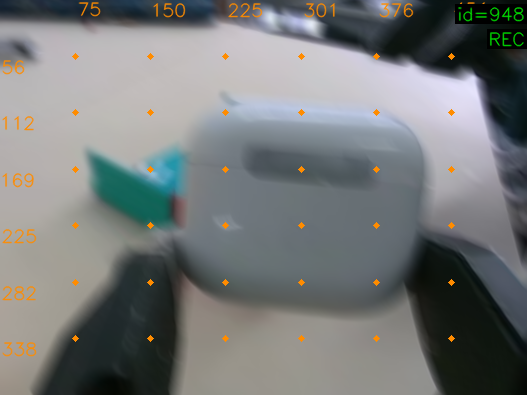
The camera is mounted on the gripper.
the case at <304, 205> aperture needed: 5.0 centimetres.
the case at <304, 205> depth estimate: 8.6 centimetres.
